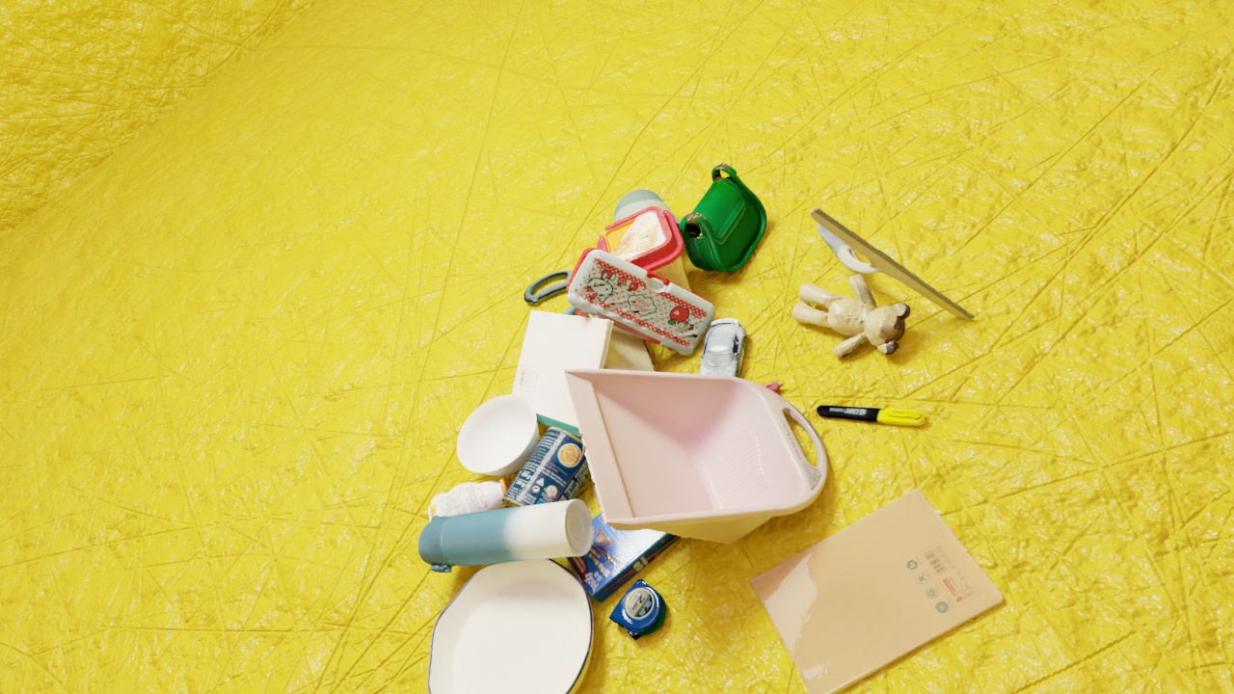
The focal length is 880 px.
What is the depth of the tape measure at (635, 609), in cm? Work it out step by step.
Edge pixels: (658, 592), (626, 631)
True span parallel to the image plane ≈ 5.6 cm
Span in the image = sqrt((658 - 626)^2 + (631 - 592)^2) = 50 px
Distance = focal length * true span / span in the image = 880 * 5.6 / 50 = 98.6 cm
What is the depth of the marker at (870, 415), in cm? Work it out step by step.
Edge pixels: (816, 411), (925, 419)
True span parallel to the image plane ≈ 12.6 cm
Span in the image = sqrt((925 - 816)^2 + (419 - 411)^2) = 109 px
Distance = focal length * true span / span in the image = 880 * 12.6 / 109 = 101.7 cm
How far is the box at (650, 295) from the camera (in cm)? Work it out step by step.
Edge pixels: (573, 272), (705, 333)
True span parallel to the image plane ≈ 18.9 cm
Span in the image = sqrt((705 - 573)^2 + (333 - 272)^2) = 145 px
Distance = focal length * true span / span in the image = 880 * 18.9 / 145 = 114.7 cm
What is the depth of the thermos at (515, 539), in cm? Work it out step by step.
Edge pixels: (418, 546), (593, 527)
True span parallel to the image plane ≈ 20.7 cm
Span in the image = sqrt((593 - 418)^2 + (546 - 527)^2) = 176 px
Distance = focal length * true span / span in the image = 880 * 20.7 / 176 = 103.5 cm
